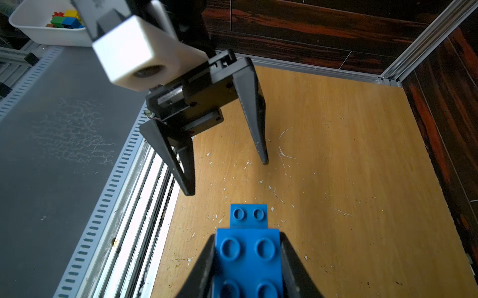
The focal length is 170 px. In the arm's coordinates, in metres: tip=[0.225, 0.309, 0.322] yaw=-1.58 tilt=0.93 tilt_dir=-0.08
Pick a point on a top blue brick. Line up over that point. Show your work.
Top blue brick: pixel (248, 257)
Where the gripper would land: (243, 242)
Error right in the picture ≈ 0.000 m
Error up in the picture ≈ -0.005 m
Picture right, in the arm's axes = (cos(yaw), sin(yaw)) = (cos(-1.58), sin(-1.58)) = (-0.009, -1.000)
Picture up, in the arm's axes = (-sin(yaw), cos(yaw)) = (1.000, -0.009)
Move = error right × picture right + error up × picture up = 0.000 × (-0.009, -1.000) + (-0.005) × (1.000, -0.009) = (-0.005, 0.000) m
Target = tip + move = (0.225, 0.309) + (-0.005, 0.000) = (0.220, 0.309) m
Length of the move = √((-0.005)² + 0.000²) = 0.005 m
Lined up before moving (within 0.02 m)? 0.005 < 0.02, so yes
